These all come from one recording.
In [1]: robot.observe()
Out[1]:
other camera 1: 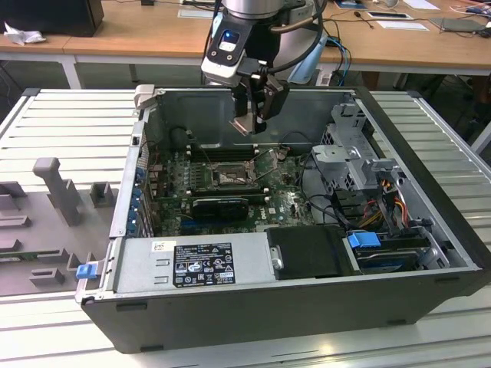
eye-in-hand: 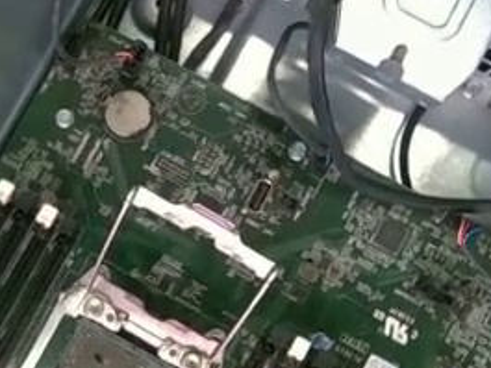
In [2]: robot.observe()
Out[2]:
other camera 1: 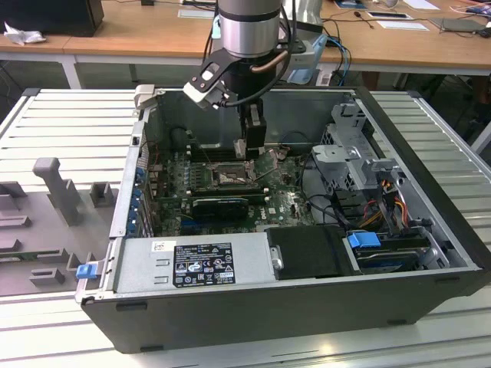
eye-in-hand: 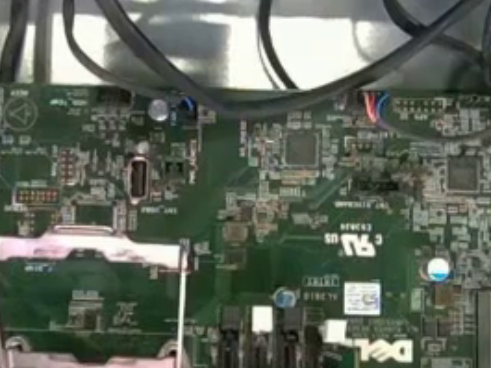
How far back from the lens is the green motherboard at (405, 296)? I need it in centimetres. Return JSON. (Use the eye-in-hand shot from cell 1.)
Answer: {"estimate_cm": 31.8}
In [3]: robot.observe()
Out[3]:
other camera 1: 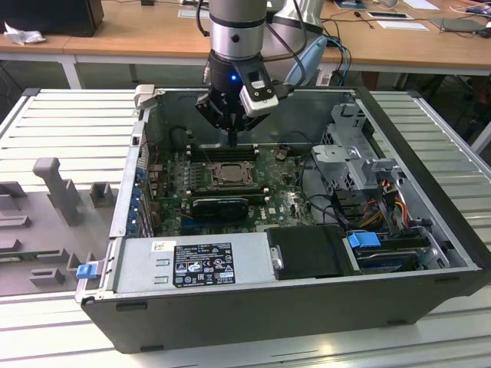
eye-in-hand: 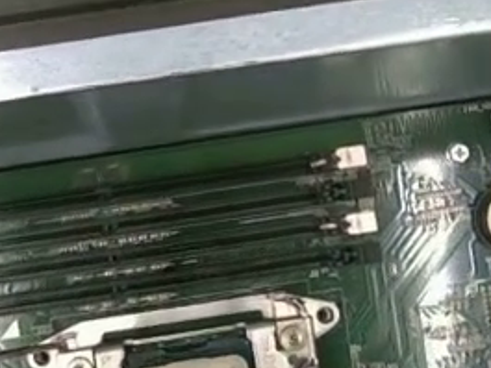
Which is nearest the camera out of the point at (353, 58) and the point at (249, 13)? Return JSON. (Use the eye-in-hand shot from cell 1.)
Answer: {"estimate": "point at (353, 58)"}
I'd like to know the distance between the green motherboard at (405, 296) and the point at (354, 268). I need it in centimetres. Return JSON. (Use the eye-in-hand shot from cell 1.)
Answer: {"estimate_cm": 2.4}
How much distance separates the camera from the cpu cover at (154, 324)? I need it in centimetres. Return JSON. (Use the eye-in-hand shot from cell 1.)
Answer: {"estimate_cm": 29.5}
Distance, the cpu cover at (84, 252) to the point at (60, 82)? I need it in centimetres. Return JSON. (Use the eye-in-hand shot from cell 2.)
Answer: {"estimate_cm": 7.7}
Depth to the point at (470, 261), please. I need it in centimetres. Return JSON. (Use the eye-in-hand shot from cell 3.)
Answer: {"estimate_cm": 25.2}
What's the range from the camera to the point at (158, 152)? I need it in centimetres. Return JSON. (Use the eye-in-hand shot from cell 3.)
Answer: {"estimate_cm": 24.1}
